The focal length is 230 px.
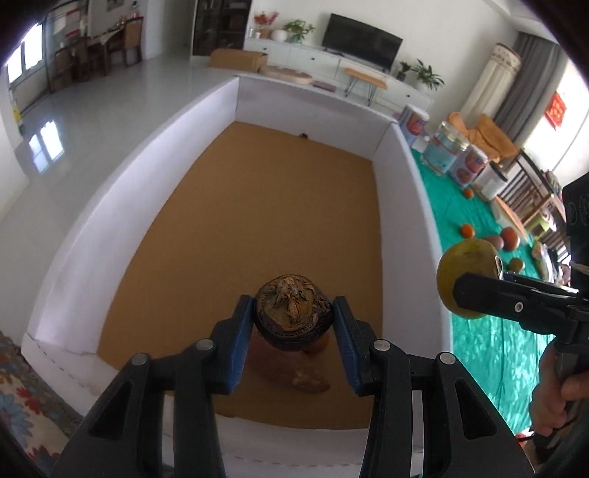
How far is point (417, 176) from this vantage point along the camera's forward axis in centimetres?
24.1

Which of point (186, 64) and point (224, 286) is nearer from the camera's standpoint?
point (224, 286)

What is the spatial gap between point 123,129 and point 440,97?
3.280 m

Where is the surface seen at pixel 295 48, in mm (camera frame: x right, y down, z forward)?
(48, -2220, 1887)

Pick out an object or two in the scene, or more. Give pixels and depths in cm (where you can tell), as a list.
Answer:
- sweet potato (298,375): 15.4 cm
- dark brown wrinkled fruit (291,312): 9.9 cm
- jar (444,152): 41.6 cm
- patterned rug (18,405)
- small orange (319,347): 18.5 cm
- green pear (516,264)

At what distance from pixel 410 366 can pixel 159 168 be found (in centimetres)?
27.0

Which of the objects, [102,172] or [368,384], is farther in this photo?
[102,172]

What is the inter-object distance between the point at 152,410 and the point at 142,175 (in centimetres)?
20.8

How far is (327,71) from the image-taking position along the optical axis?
2.041m

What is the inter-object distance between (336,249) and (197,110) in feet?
0.824

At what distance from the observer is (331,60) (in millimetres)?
1922

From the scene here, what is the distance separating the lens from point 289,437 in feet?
0.481

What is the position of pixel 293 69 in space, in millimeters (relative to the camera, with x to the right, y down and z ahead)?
(28, -2047, 2103)

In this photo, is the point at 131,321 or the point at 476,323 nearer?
the point at 131,321

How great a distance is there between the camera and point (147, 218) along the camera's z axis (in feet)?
0.713

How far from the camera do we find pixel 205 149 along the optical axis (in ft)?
1.033

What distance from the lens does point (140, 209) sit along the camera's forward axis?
0.199m

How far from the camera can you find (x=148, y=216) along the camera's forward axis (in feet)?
0.718
